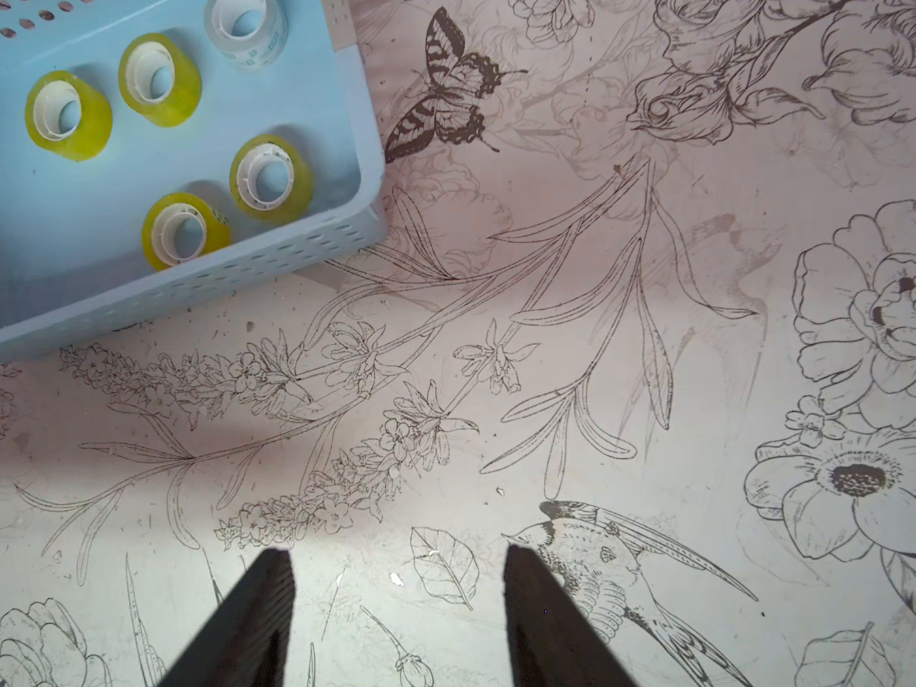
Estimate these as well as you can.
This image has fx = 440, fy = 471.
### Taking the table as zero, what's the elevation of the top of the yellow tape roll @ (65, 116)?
2.3 centimetres.

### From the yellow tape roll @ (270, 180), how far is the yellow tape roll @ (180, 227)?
6.6 centimetres.

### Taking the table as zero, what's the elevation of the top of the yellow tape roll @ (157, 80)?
2.1 centimetres.

